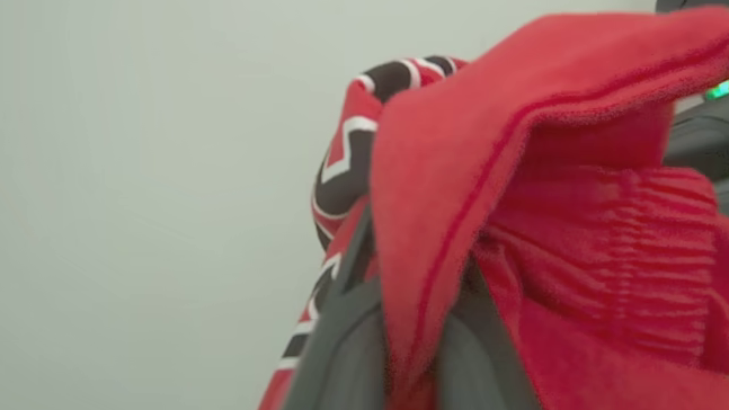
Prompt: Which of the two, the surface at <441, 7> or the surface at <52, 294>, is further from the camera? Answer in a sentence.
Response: Out of the surface at <441, 7> and the surface at <52, 294>, the one further from the camera is the surface at <441, 7>.

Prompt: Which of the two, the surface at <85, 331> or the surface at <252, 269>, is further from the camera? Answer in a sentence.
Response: Out of the surface at <85, 331> and the surface at <252, 269>, the one further from the camera is the surface at <252, 269>.

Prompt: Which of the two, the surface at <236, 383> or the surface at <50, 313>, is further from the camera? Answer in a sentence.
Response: Out of the surface at <236, 383> and the surface at <50, 313>, the one further from the camera is the surface at <236, 383>.

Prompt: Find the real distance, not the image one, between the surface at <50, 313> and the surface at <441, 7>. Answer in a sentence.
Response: The surface at <50, 313> and the surface at <441, 7> sit about 0.711 metres from each other.

